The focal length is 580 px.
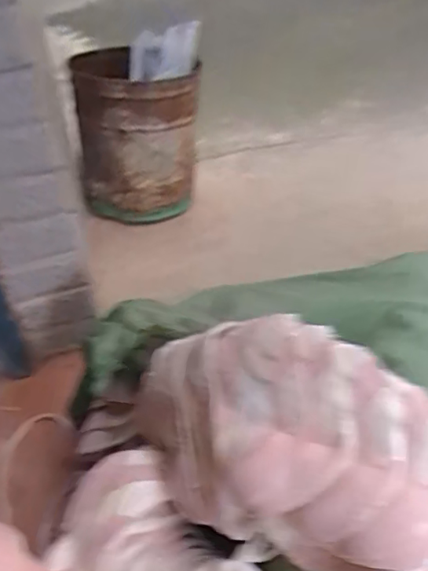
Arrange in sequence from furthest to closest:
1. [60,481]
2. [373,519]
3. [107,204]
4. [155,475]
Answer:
[107,204] > [60,481] > [155,475] > [373,519]

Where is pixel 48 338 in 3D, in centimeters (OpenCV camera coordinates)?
(-29.1, 9.6, 100.1)

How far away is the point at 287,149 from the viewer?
1843mm

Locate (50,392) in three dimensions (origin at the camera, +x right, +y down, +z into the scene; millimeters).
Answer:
(-274, 178, 936)

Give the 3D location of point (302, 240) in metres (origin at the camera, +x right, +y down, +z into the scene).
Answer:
(0.196, -0.087, 1.381)

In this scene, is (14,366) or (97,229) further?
(97,229)

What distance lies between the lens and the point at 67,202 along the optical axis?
0.899 m

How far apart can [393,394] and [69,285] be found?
2.077 ft

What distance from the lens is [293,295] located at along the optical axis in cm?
78.4

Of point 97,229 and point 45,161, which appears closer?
point 45,161

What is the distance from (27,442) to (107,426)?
0.222 m

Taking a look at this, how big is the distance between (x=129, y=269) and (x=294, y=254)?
1.275 feet

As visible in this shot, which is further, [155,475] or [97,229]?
[97,229]

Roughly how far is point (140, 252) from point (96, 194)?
0.534 ft

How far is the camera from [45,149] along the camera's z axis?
2.795 ft

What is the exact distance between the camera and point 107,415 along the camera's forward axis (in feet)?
2.503

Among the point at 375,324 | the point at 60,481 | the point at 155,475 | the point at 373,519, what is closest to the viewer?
the point at 373,519

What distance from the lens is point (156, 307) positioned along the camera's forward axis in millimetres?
723

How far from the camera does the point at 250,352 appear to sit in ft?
1.706

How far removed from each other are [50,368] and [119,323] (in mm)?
318

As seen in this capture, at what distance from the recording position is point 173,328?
71.1 centimetres

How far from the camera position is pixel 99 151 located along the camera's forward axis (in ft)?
4.486

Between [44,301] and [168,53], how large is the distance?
2.298 feet
